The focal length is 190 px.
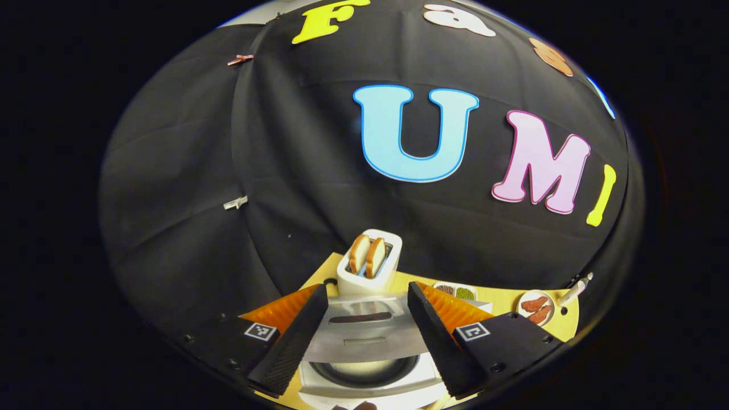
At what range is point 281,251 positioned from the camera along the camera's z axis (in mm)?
746

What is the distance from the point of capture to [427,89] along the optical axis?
34.8cm

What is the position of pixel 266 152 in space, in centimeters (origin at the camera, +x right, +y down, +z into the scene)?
(-36.3, -23.2, 55.9)

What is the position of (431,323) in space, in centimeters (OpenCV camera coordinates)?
(4.0, 8.0, 8.5)

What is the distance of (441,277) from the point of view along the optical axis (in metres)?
0.591

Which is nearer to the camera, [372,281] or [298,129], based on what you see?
[372,281]

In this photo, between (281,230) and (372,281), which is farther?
(281,230)

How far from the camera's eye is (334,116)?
463 mm

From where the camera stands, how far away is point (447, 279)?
58.8cm

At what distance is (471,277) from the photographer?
1.784ft

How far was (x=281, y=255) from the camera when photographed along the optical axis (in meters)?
0.755

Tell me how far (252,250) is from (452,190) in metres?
0.860

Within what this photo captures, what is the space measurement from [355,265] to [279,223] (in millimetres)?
443

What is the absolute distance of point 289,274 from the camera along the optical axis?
806mm

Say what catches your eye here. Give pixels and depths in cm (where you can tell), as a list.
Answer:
- white toaster [368, 286]: 36.3 cm
- dark pot [365, 369]

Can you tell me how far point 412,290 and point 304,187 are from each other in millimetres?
540

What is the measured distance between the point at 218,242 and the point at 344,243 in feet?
1.744
